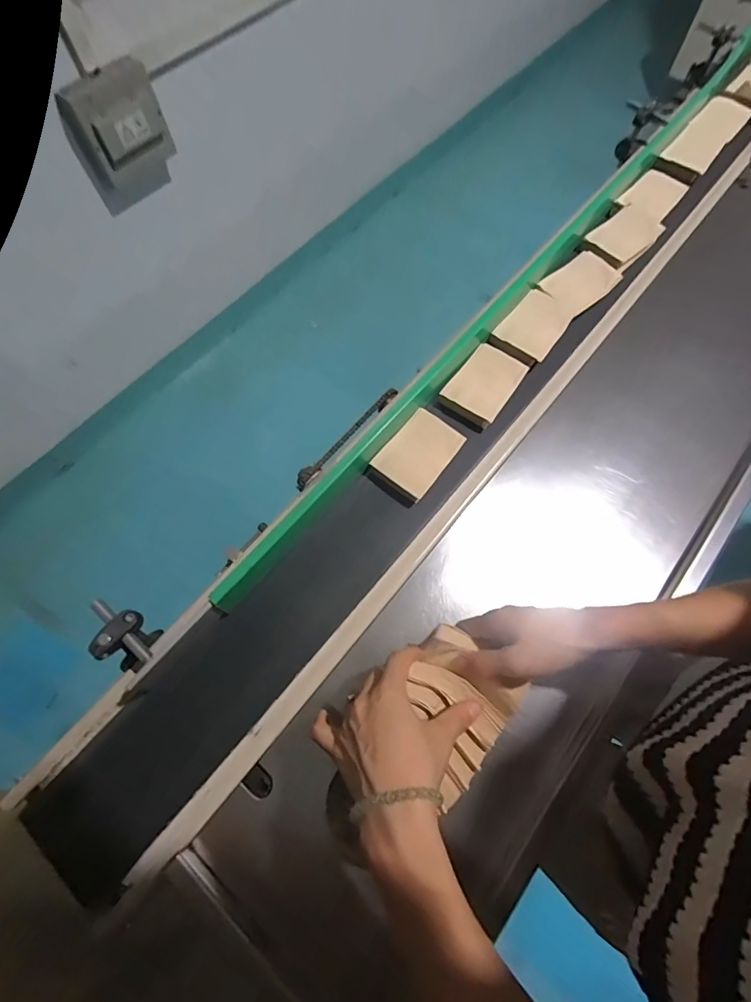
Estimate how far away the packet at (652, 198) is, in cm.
73.0
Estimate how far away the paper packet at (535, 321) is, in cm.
61.2
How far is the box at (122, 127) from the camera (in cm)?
111.9
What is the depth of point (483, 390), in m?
0.57
